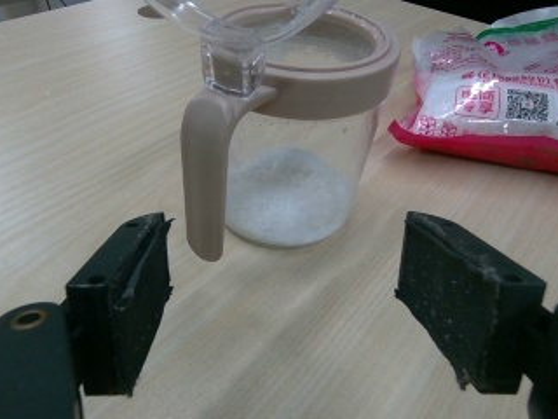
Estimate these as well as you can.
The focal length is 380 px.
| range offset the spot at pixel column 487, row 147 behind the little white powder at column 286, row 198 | 7.3 cm |
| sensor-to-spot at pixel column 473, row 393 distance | 15.1 cm |
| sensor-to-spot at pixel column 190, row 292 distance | 17.0 cm |
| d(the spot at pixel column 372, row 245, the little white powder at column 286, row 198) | 6.0 cm |
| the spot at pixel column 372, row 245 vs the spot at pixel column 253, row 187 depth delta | 3.6 cm |
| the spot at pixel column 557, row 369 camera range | 6.1 cm |
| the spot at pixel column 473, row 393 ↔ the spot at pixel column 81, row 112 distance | 28.3 cm |
